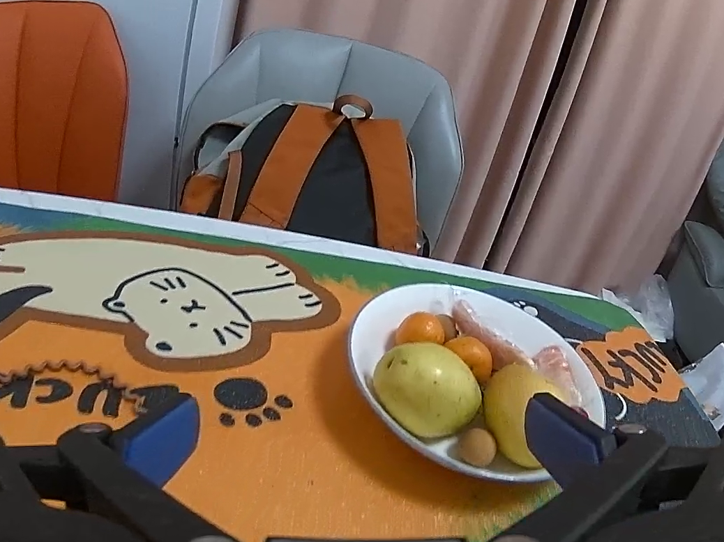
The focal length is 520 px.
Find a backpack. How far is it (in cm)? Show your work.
Position in the image: (298, 167)
Edges: (198, 140), (414, 180)
Size in pixels = sqrt((414 - 198)^2 + (180 - 140)^2) = 220 px
Real size ≈ 35.2 cm
Distance = focal length * real size / size in pixels = 520 * 35.2 / 220 = 83.2 cm
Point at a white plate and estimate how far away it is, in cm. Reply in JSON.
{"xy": [375, 324], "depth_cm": 39.7}
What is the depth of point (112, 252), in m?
0.443
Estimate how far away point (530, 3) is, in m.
1.366
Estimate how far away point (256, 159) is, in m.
0.753
